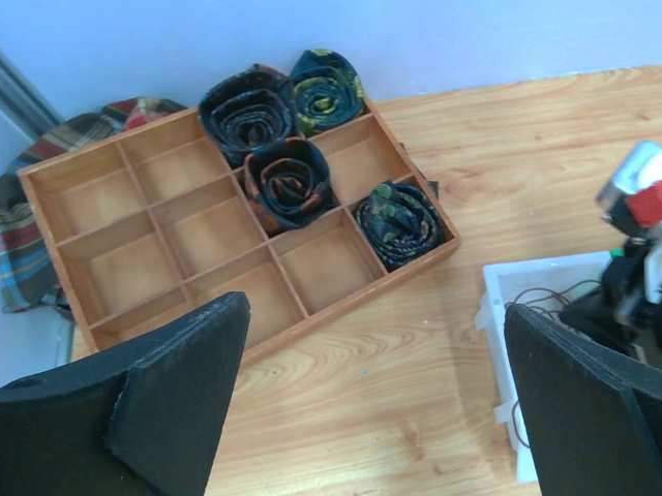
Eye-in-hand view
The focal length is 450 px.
**Estimate the camera's range to the plaid cloth seen at (13, 238).**
Roughly 47.2 centimeters

**Is the surface at (614, 305) nearer the camera than the wooden divided tray seen at (138, 228), or is it the reverse?**
The surface at (614, 305)

**Hey, which is nearer the camera, the surface at (443, 417) or the surface at (119, 54)?**
The surface at (443, 417)

**Does the surface at (316, 91) sit beyond the 40 centimeters mark from the camera? Yes or no?**
Yes

